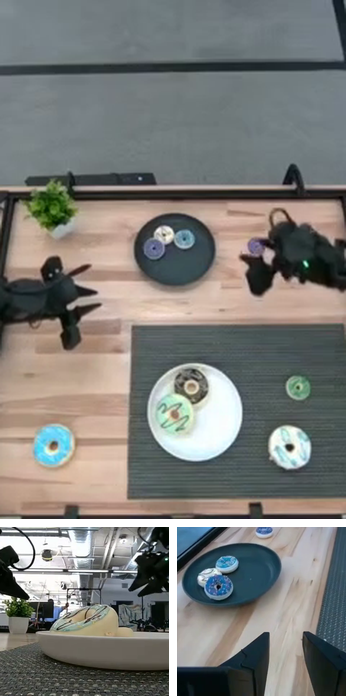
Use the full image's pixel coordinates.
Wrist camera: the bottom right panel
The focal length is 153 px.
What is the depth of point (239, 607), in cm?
26.9
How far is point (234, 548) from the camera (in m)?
0.36
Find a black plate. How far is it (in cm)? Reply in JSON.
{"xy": [258, 569], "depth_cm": 32.4}
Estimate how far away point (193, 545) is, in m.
0.40
